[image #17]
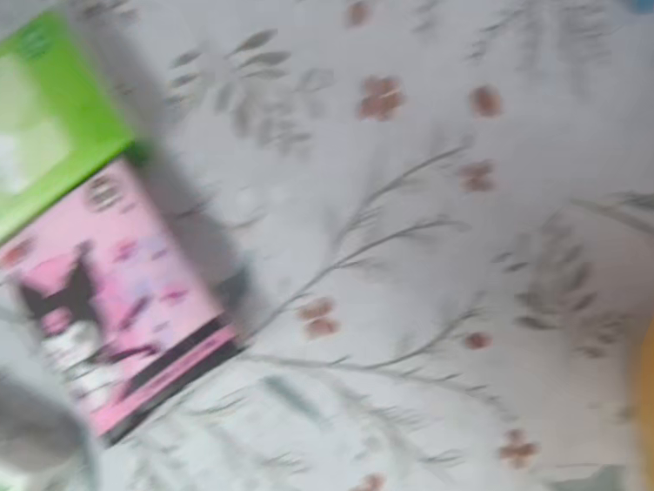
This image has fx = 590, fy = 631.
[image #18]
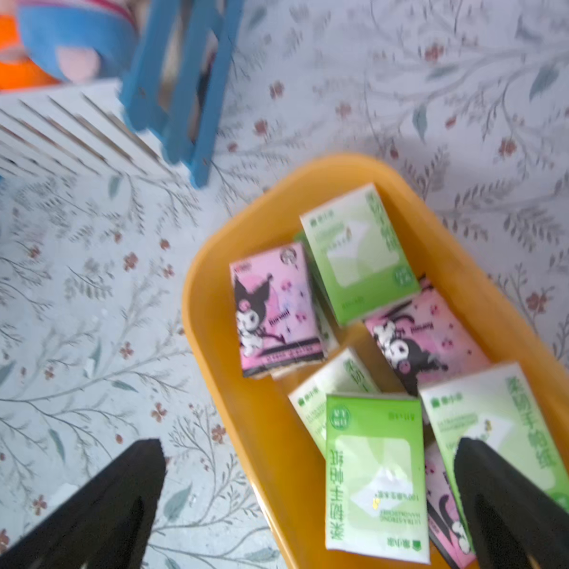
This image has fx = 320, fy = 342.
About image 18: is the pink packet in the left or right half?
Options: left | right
right
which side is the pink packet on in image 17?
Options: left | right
left
